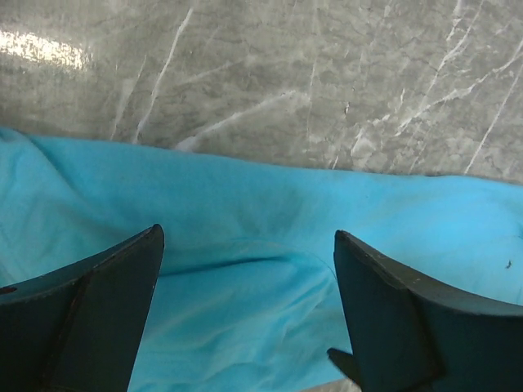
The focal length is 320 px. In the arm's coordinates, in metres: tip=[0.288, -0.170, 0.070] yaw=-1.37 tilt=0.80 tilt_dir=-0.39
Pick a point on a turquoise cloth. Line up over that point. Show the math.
Turquoise cloth: pixel (246, 316)
Spot straight below the gripper: (213, 212)
Error right in the image ≈ 0.019 m
Error up in the image ≈ -0.072 m
Image right, in the arm's axes = (cos(yaw), sin(yaw)) = (cos(-1.37), sin(-1.37)) = (0.199, -0.980)
Image up, in the arm's axes = (-sin(yaw), cos(yaw)) = (0.980, 0.199)
Move = error right × image right + error up × image up = 0.019 × (0.199, -0.980) + (-0.072) × (0.980, 0.199) = (-0.067, -0.033) m
Target = tip + move = (0.288, -0.170) + (-0.067, -0.033) = (0.221, -0.203) m
Distance to move = √((-0.067)² + (-0.033)²) = 0.075 m
Already lined up (within 0.02 m)? 0.075 ≥ 0.02, so no
